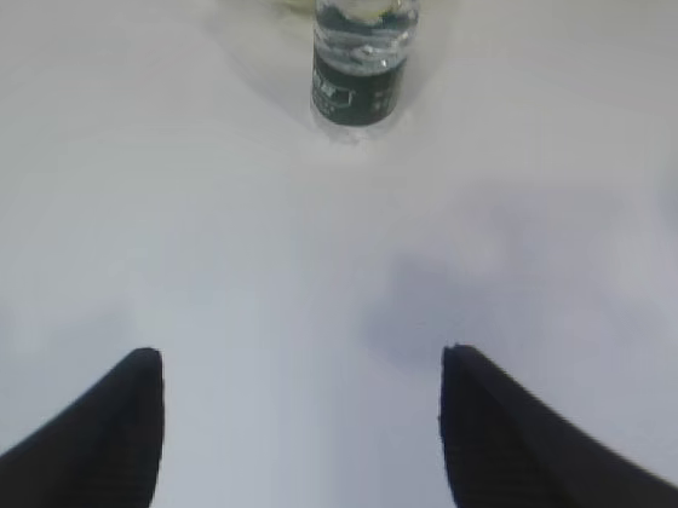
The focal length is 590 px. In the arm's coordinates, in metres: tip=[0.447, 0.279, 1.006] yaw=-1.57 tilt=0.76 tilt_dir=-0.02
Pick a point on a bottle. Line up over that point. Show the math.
Bottle: at (363, 46)
Spot straight below the gripper: (288, 445)
Gap right in the picture: about 0.038 m
Gap up in the picture: about 0.202 m
Picture right, in the arm's axes = (cos(yaw), sin(yaw)) = (cos(-1.57), sin(-1.57)) = (0.001, -1.000)
Picture up, in the arm's axes = (-sin(yaw), cos(yaw)) = (1.000, 0.001)
Move = gap right * picture right + gap up * picture up = 0.038 * (0.001, -1.000) + 0.202 * (1.000, 0.001) = (0.202, -0.038) m
Goal = tip + move = (0.447, 0.279) + (0.202, -0.038) = (0.649, 0.241) m
Length of the move = sqrt(0.202^2 + (-0.038)^2) = 0.206 m
Already lined up (within 0.02 m)? 0.206 >= 0.02, so no
